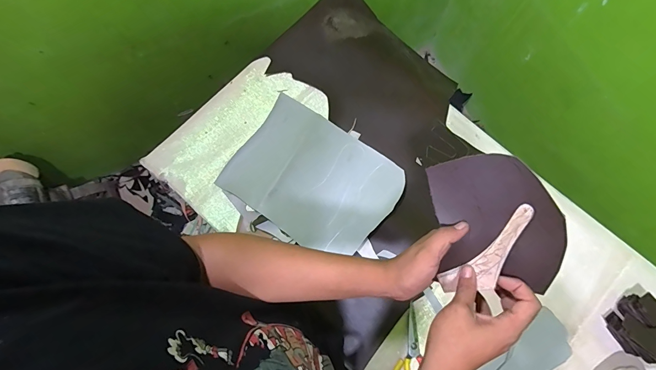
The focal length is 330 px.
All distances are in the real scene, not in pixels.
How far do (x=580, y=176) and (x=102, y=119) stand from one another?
1.65m

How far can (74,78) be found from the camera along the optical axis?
3.312 ft

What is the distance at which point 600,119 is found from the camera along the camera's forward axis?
38.26 inches

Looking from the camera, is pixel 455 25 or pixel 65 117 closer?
pixel 65 117

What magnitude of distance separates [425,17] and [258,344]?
55.70 inches

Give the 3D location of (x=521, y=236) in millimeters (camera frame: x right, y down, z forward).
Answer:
(219, 58, 378)

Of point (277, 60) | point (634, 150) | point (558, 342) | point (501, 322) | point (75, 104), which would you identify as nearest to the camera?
point (501, 322)

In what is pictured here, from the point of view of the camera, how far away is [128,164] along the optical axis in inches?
55.69

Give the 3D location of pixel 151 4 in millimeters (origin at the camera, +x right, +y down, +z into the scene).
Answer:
(-463, -473, 880)

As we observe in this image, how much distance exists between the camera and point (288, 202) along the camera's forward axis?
0.74 metres

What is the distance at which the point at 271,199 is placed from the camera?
28.66 inches

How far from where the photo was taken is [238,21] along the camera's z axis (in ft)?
3.34

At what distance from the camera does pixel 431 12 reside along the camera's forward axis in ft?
4.44

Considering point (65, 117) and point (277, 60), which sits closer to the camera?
point (277, 60)

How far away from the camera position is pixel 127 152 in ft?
4.43

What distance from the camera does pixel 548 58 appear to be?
106.0cm

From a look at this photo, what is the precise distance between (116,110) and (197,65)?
333 millimetres

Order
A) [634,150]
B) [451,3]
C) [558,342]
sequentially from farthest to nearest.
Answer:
[451,3] → [634,150] → [558,342]

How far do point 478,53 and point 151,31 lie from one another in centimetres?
115.6

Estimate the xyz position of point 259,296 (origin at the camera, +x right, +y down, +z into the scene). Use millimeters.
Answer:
(-86, 140, 423)

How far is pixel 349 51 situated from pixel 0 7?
2.711ft

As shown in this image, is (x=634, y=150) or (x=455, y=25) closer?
(x=634, y=150)

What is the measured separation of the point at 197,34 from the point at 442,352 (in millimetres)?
1046
